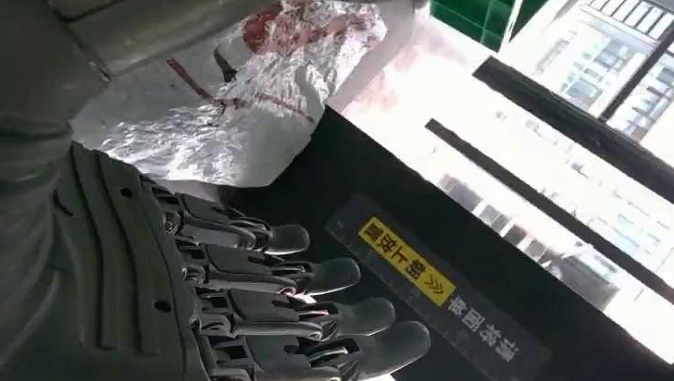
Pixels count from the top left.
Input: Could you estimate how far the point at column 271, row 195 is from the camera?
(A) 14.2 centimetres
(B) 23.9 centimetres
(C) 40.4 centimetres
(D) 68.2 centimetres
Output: C
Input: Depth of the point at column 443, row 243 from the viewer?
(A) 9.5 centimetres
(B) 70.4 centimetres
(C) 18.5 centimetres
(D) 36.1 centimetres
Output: D
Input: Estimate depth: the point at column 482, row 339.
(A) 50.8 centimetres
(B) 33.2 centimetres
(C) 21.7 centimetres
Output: B
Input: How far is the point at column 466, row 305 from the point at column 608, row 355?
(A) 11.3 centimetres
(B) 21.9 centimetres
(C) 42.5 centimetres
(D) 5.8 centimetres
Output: A
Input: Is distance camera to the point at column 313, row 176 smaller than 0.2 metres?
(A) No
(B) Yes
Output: A
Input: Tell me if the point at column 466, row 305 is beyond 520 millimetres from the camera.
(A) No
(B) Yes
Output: A
